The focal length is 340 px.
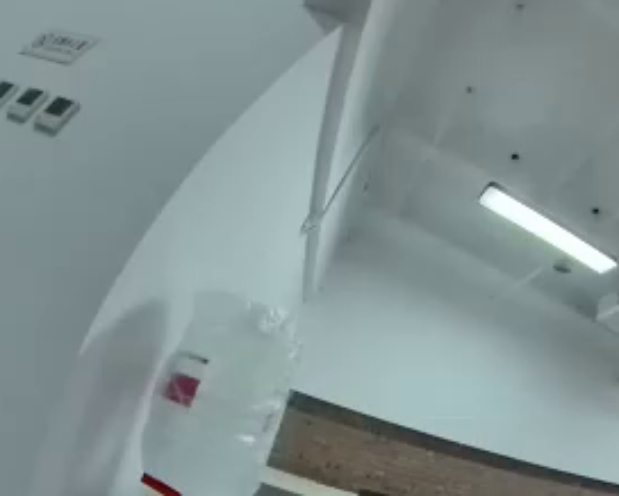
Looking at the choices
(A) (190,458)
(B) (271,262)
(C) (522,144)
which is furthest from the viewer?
(C) (522,144)

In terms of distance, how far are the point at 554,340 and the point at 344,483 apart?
2.60 metres

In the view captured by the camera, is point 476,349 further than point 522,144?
Yes

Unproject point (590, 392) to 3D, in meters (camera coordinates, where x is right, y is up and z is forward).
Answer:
(2.915, -1.477, 2.594)

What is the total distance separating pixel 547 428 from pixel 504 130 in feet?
9.11

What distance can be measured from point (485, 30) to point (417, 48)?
42.3 cm

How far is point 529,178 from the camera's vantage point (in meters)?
2.28

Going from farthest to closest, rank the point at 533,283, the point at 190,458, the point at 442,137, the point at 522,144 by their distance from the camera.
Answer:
1. the point at 533,283
2. the point at 442,137
3. the point at 522,144
4. the point at 190,458

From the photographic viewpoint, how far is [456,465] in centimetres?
242.5

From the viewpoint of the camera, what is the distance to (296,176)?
1.37 m

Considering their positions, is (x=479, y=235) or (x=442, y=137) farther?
(x=479, y=235)

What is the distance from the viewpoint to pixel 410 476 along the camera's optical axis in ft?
7.87

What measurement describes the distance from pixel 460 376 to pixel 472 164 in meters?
1.83

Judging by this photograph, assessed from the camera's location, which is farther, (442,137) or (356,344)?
(356,344)

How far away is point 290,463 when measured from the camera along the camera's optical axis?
2.49 m

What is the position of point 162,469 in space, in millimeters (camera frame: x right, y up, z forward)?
(-299, -373, 580)

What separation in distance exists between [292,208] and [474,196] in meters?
1.73

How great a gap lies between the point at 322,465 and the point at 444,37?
3155 mm

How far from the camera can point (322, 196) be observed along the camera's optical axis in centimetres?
171.7

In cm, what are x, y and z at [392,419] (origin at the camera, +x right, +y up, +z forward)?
(59.8, -138.8, 254.1)

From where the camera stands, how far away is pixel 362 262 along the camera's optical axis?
3219 mm

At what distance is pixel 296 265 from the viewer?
2.12 metres

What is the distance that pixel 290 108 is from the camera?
993 millimetres
